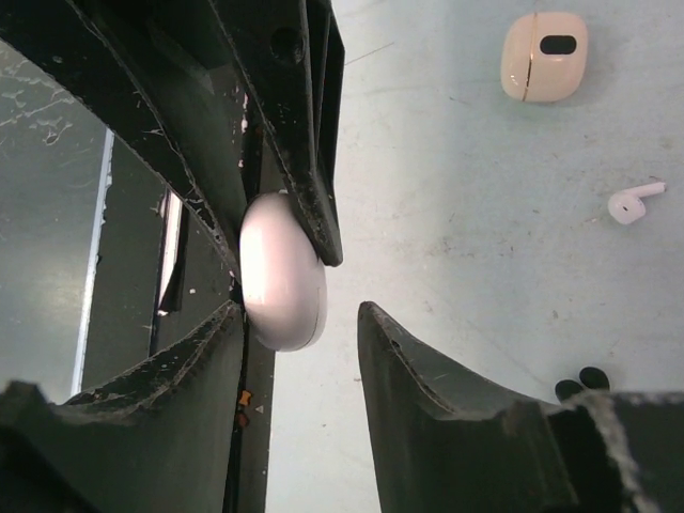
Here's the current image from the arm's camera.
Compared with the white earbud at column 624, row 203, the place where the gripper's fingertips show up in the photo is lower.
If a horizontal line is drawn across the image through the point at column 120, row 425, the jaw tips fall above it.
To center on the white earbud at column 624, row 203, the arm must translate right.
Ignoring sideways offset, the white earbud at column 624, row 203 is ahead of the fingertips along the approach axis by 0.097 metres.
